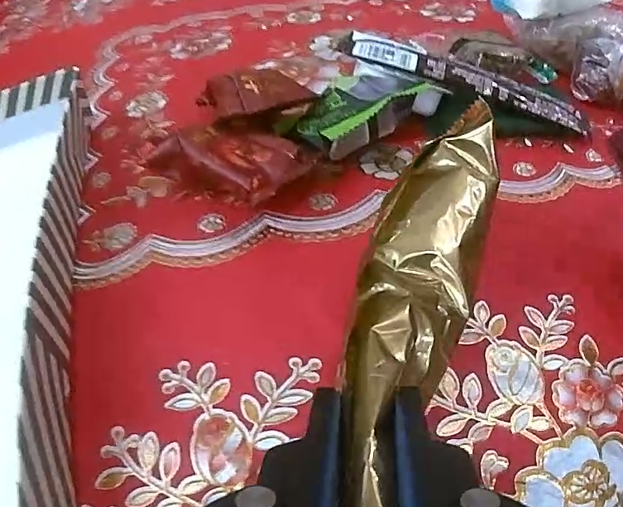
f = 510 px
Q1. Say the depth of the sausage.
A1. I'd need a view that shows the sausage, and this one doesn't.

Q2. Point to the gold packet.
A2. (419, 275)

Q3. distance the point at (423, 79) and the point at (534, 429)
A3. ~17cm.

